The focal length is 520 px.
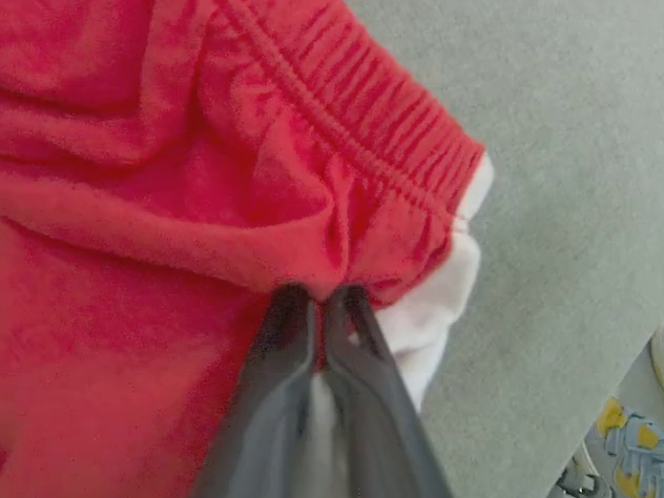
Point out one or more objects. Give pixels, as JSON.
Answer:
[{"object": "garment", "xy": [104, 95]}]

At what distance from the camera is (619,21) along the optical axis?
0.321 m

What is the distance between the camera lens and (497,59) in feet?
0.799

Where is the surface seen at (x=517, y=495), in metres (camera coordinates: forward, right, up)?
(0.200, 0.071, -0.094)

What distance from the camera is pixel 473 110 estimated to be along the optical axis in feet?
0.735

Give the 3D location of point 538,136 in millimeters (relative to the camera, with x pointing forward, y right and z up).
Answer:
(251, 98, 54)

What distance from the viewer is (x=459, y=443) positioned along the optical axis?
0.190 meters

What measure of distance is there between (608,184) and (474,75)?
107mm

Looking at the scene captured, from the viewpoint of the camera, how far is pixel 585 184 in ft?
0.877

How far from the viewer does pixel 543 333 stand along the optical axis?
0.745 ft

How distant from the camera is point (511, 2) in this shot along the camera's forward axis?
0.856 ft

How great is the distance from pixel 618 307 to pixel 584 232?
1.65 inches

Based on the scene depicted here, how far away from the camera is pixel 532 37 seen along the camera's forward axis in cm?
26.6

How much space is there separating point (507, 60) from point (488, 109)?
0.036 m
